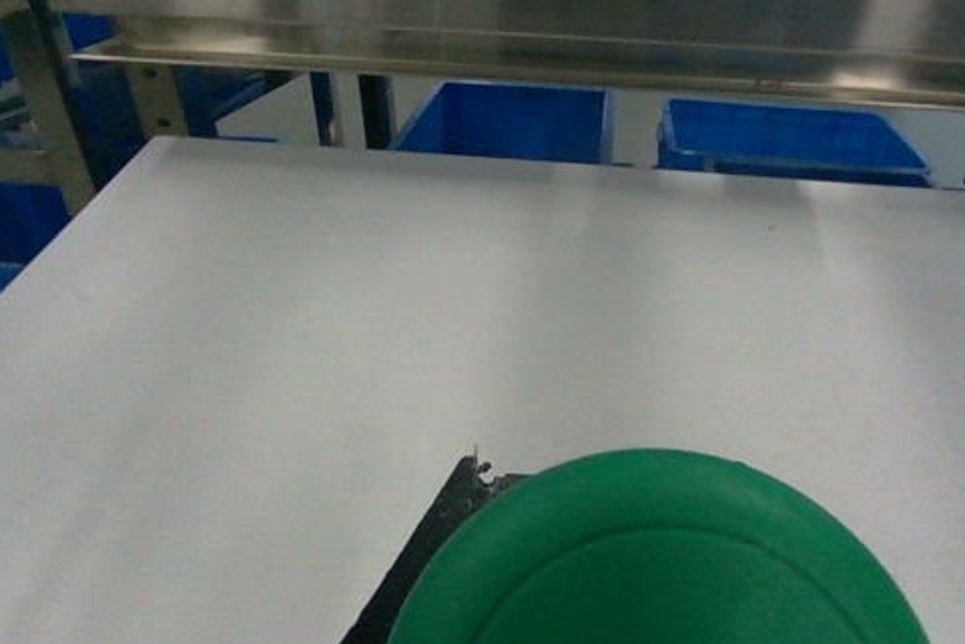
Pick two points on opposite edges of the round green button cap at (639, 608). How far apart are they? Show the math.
Physical size ≈ 4.3 cm
Endpoints: (402, 608), (911, 608)
Apparent size = 911 - 402 = 509 px
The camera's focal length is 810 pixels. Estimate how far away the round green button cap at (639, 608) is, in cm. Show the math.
Distance from the camera = focal length × physical size / apparent size = 810 × 4.3 / 509 = 6.8 cm
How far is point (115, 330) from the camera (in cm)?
47.9
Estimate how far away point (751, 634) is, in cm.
6.5
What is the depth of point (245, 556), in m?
0.358
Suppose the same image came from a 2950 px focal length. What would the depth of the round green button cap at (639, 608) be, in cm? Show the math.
Distance from the camera = focal length × physical size / apparent size = 2950 × 4.3 / 509 = 24.9 cm
